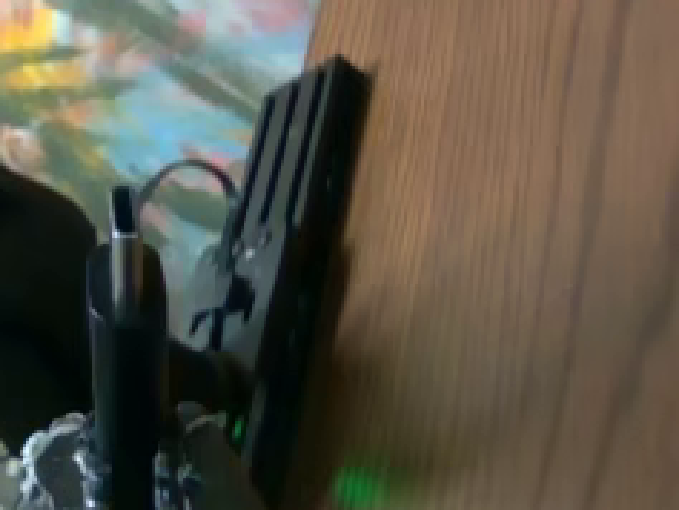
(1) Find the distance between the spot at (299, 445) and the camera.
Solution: around 16.1 in
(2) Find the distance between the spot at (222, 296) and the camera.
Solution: around 17.5 in
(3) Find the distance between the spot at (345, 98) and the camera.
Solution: around 19.2 in
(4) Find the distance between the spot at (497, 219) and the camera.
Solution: around 15.1 in
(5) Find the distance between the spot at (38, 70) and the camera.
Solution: around 48.6 in
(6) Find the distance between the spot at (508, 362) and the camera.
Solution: around 13.7 in
